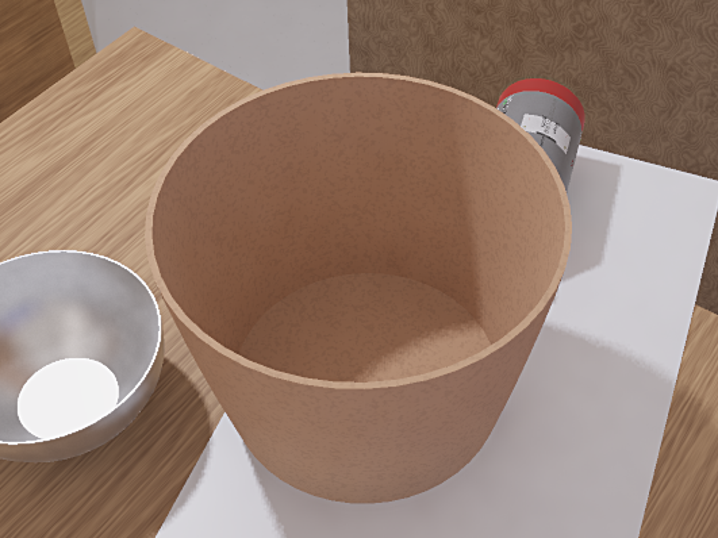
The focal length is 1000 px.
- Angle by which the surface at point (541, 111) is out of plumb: 84 deg
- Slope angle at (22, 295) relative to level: 67 deg
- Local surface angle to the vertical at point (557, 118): 62 deg
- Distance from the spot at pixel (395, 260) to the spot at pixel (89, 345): 8.5 in
